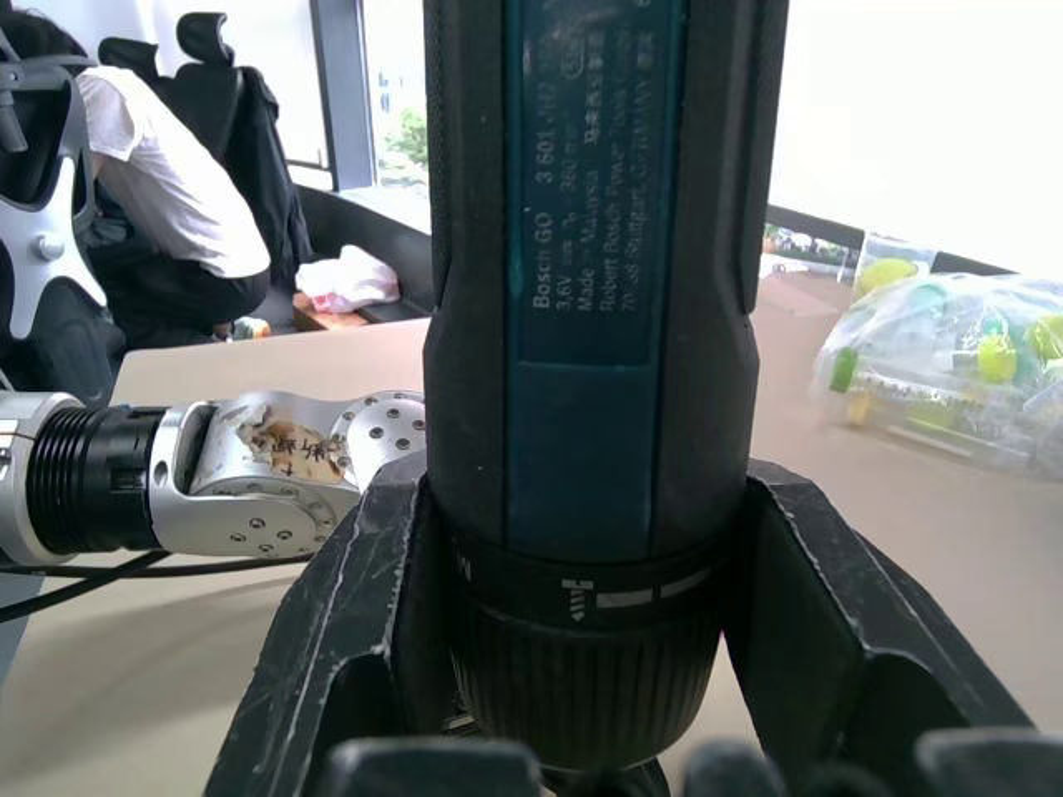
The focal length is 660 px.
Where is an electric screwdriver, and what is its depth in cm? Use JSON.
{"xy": [603, 128], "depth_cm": 5.8}
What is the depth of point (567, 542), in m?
0.068
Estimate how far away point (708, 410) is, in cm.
6.6
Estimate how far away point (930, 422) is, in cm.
47.5
